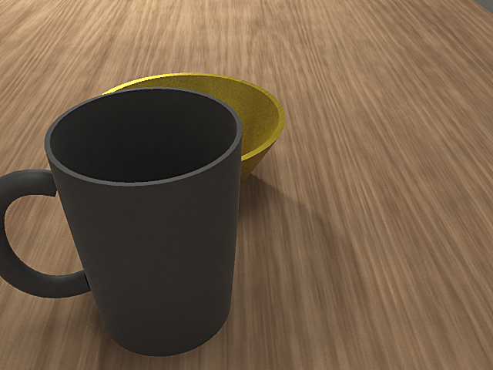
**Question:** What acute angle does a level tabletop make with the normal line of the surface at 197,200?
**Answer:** ~1°

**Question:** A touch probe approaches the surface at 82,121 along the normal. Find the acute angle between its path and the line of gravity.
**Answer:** ~88°

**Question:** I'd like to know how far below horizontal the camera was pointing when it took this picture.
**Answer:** ~36°

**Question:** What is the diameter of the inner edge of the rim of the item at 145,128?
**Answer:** ~6.9 cm

